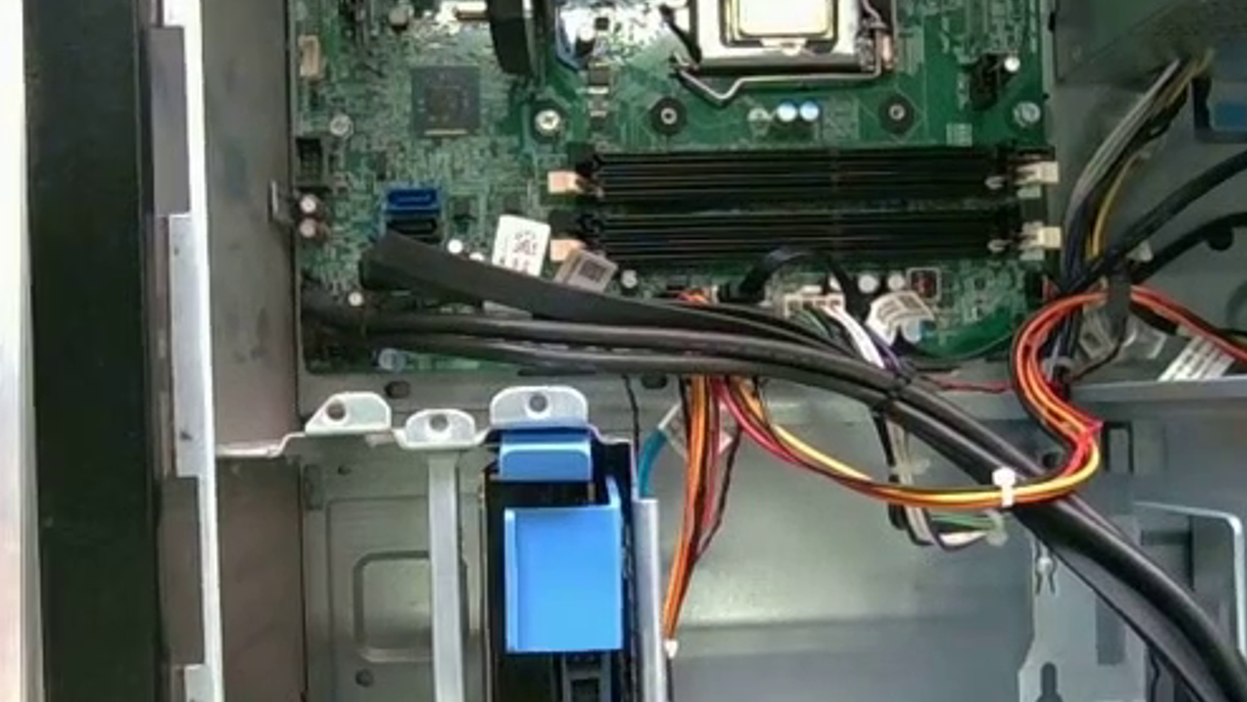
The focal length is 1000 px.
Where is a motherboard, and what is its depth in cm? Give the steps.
Pixel: (624, 46)
Edge pixels: (294, 74), (1043, 74)
Size in pixels = 1043 - 294 = 749 px
Real size ≈ 24.4 cm
Distance = focal length * real size / size in pixels = 1000 * 24.4 / 749 = 32.6 cm
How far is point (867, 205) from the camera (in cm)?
32.2
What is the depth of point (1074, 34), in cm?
32.5
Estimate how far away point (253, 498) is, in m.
0.275
